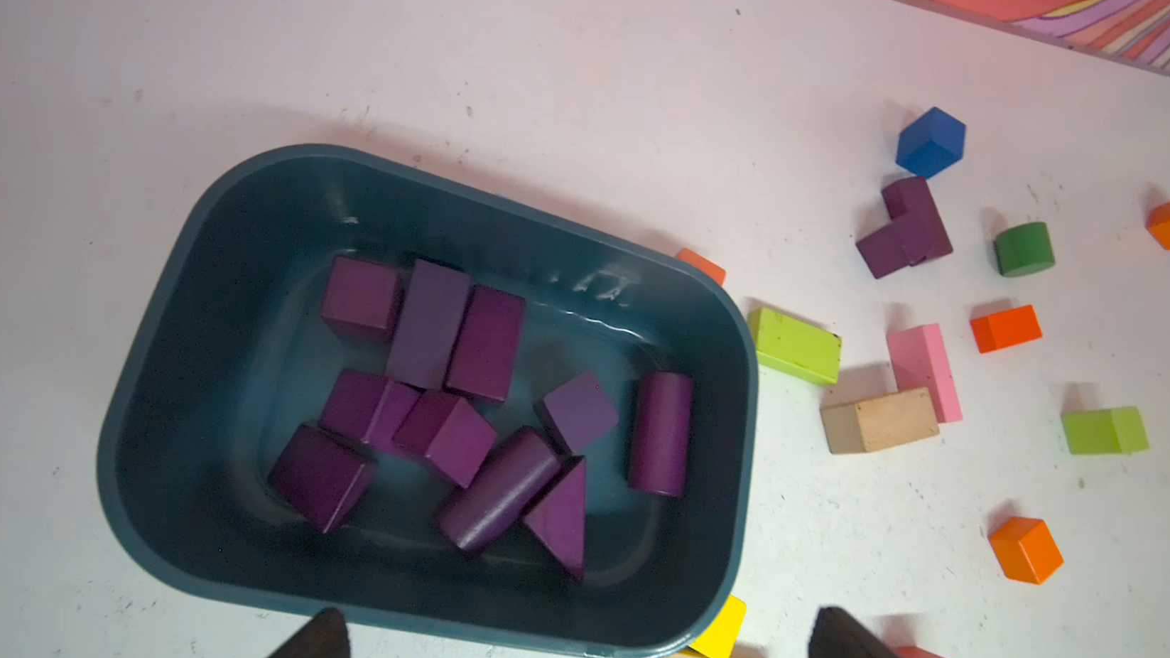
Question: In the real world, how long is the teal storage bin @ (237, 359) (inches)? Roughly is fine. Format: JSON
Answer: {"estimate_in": 10}

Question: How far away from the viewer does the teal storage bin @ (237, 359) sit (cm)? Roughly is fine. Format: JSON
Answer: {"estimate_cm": 22}

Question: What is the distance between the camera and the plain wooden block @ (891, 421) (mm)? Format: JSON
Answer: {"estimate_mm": 287}

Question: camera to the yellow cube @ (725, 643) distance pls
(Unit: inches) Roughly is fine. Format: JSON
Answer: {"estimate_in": 9}

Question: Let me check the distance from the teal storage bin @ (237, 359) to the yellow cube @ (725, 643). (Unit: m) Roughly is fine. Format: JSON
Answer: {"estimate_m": 0.26}

